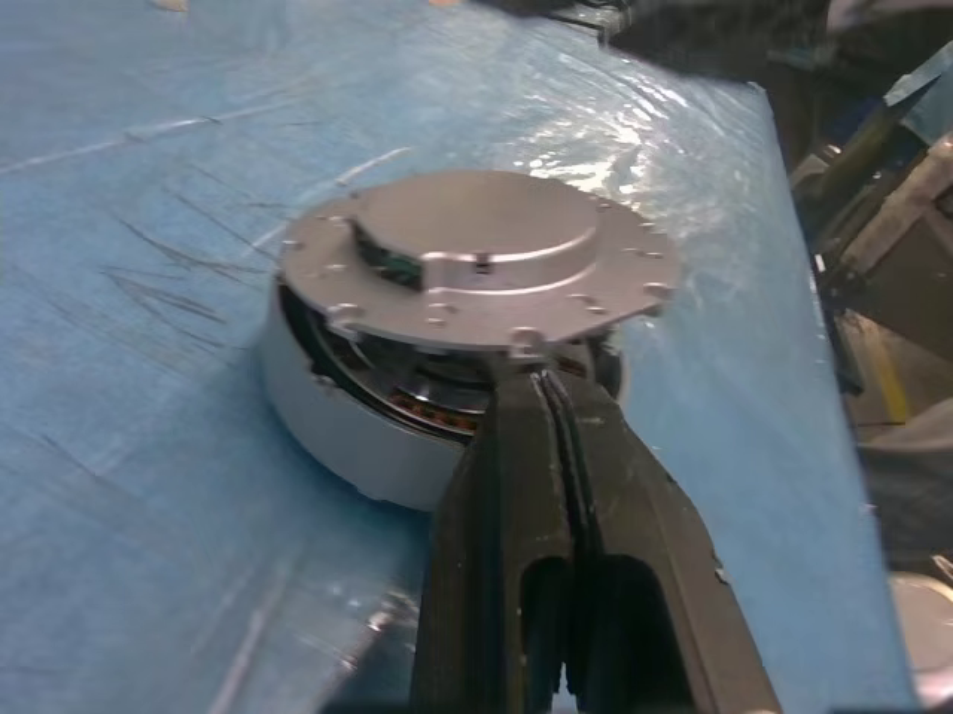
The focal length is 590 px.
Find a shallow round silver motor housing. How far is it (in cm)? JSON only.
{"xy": [419, 281], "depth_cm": 11.1}
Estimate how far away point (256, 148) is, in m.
0.256
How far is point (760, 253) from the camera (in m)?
0.357
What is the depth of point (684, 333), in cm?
26.4
